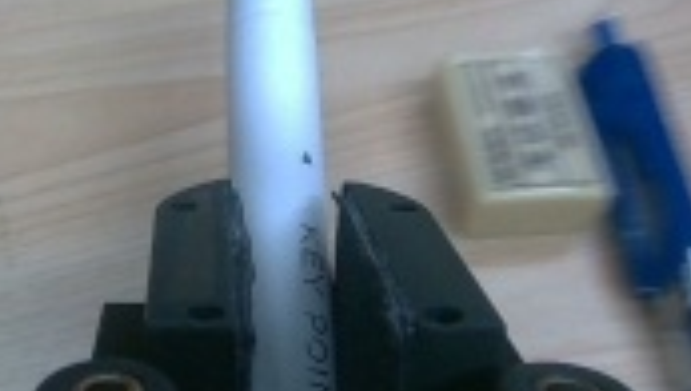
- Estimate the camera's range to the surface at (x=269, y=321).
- 104 mm
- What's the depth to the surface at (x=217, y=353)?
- 78 mm
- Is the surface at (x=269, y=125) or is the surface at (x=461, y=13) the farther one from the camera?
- the surface at (x=461, y=13)
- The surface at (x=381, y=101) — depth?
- 171 mm
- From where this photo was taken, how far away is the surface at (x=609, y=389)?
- 77 mm
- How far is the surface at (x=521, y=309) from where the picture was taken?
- 150 mm
